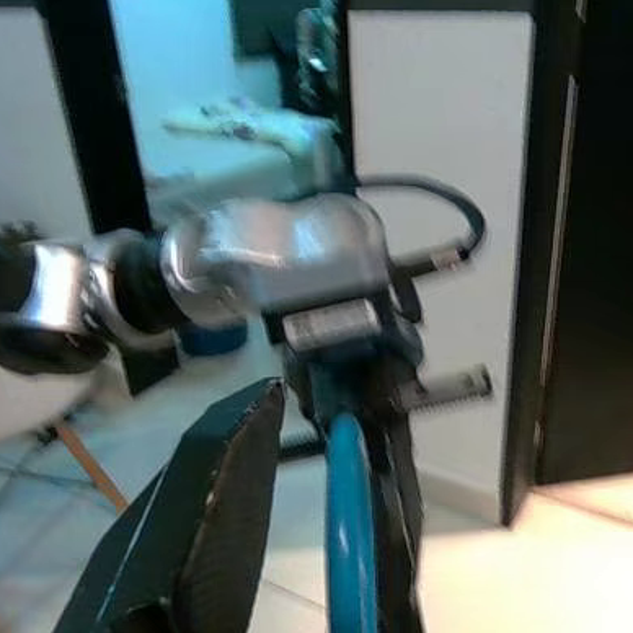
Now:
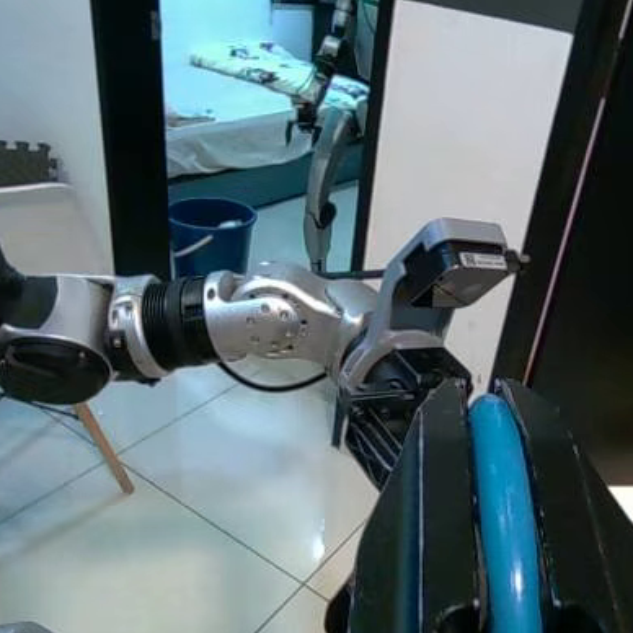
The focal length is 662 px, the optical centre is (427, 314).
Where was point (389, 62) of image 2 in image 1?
[353, 76]
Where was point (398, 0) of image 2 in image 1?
[352, 13]
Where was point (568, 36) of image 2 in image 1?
[526, 19]
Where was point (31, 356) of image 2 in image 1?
moved
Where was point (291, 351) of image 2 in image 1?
moved
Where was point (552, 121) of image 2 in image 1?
[525, 106]
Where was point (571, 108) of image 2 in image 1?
[542, 90]
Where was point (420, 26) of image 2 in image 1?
[379, 39]
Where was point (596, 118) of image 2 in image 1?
[568, 96]
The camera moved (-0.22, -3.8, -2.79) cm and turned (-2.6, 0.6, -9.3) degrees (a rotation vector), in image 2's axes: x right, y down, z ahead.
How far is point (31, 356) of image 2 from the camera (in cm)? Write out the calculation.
Same point in image 1: it moved, so can't triangulate
Depth by eye ≈ 38.6 cm
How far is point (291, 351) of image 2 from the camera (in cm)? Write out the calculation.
Same point in image 1: it moved, so can't triangulate
Depth by eye ≈ 41.6 cm
